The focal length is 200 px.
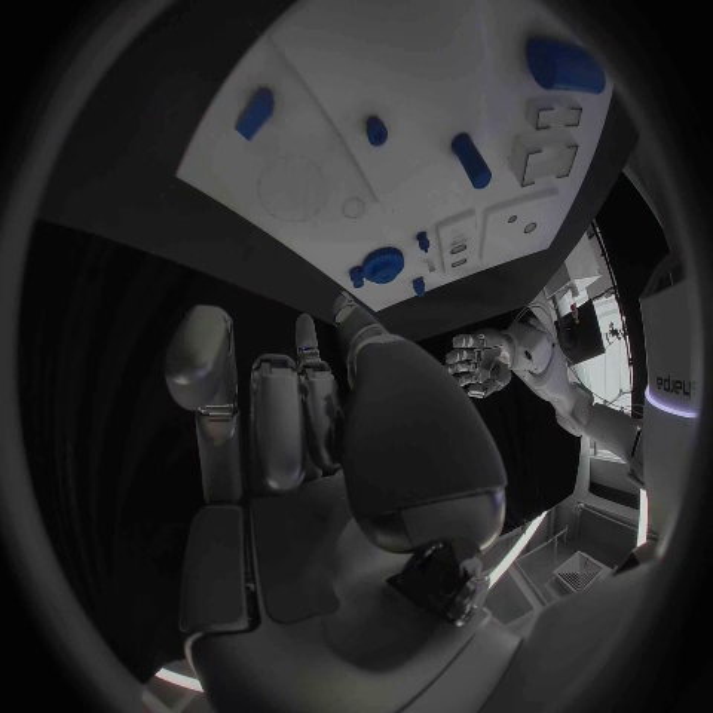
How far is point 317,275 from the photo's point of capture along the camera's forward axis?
0.927 feet

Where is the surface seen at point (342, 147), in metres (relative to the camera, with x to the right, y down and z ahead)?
(-0.006, -0.127, 0.122)

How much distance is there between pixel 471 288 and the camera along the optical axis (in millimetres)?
399

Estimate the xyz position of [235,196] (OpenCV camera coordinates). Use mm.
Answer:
(-102, -113, 139)

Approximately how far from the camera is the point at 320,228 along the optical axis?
0.201 meters

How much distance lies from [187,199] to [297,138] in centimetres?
11.2

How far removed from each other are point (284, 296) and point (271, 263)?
79 mm

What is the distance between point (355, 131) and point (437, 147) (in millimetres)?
67

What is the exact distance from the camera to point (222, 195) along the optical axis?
13.3 centimetres

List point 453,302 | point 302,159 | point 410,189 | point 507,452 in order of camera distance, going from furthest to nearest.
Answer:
point 507,452
point 453,302
point 410,189
point 302,159

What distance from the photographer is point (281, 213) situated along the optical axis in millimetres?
171

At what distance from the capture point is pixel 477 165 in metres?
0.099

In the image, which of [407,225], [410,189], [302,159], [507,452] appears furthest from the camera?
[507,452]

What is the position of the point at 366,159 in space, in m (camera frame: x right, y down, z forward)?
(0.012, -0.124, 0.129)

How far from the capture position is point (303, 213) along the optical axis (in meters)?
0.178

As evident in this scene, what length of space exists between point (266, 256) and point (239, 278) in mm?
57

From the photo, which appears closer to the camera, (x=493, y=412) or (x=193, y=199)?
(x=193, y=199)

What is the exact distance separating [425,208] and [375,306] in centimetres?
22.7

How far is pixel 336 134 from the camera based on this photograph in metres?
0.110

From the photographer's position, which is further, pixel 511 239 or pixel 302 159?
pixel 511 239

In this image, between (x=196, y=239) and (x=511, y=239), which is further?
(x=511, y=239)

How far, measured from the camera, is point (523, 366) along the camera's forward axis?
1.081ft

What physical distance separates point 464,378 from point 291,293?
0.343 m
